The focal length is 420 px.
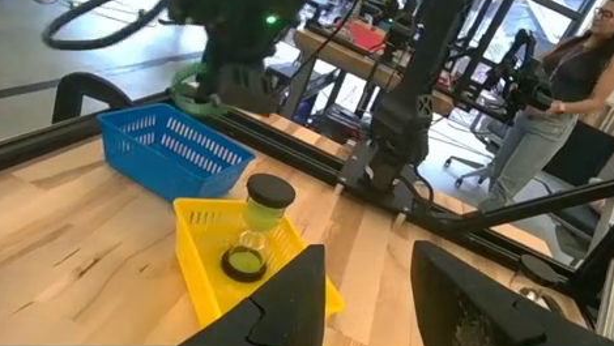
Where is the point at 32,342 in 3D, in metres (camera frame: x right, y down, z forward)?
(-0.189, 0.117, 0.299)

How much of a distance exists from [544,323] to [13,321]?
14.03 inches

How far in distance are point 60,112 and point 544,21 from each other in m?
3.858

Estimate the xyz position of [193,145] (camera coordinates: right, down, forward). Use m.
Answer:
(-0.150, -0.036, 0.578)

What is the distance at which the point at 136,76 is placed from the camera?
10.036ft

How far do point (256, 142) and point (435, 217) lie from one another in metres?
0.313

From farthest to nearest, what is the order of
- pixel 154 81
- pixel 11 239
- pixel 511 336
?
1. pixel 154 81
2. pixel 11 239
3. pixel 511 336

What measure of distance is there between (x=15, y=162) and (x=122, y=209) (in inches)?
4.66

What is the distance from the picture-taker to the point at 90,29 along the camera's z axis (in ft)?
11.154

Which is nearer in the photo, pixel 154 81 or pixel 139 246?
pixel 139 246

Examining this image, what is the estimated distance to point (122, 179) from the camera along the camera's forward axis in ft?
1.628

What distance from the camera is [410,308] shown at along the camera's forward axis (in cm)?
47.6

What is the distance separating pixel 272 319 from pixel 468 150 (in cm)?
393.6

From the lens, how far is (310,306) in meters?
0.075

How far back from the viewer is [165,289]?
0.380 m

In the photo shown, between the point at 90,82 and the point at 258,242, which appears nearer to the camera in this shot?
the point at 258,242

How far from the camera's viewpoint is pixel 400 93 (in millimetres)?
603

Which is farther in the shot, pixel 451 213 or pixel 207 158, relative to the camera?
pixel 451 213

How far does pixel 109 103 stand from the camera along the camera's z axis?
0.595 metres

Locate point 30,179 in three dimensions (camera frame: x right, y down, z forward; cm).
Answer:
(-27.7, 0.7, 44.0)

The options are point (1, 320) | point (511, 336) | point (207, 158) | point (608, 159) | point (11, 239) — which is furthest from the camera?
point (608, 159)

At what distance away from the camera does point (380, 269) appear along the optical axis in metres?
0.523

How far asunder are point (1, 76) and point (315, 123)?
1.768m
